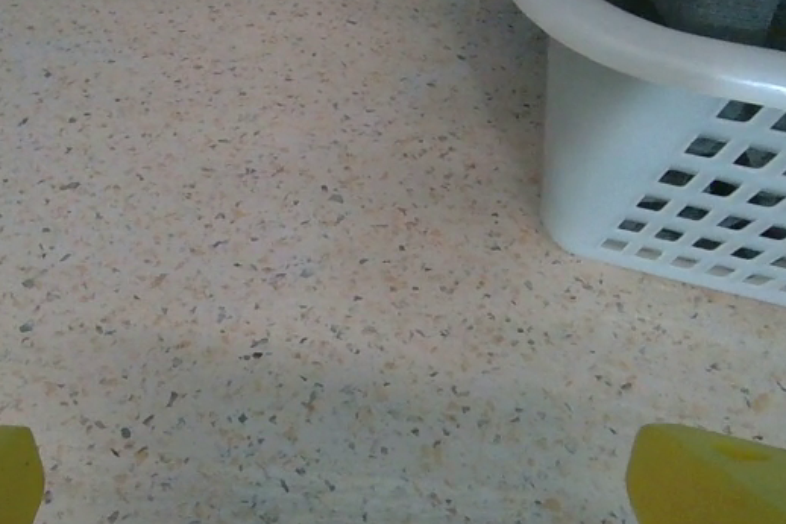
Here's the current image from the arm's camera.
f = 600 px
**Question:** Please estimate how far the basket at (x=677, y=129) lies ahead of the gripper tips along its pointing axis. (Unit: centimeters) Number only.
**Answer:** 5.8

**Question:** What's the left-right and up-down distance between where the gripper is pointing and the basket? (Unit: centimeters)
**Answer:** 7.6 to the right, 3.6 up

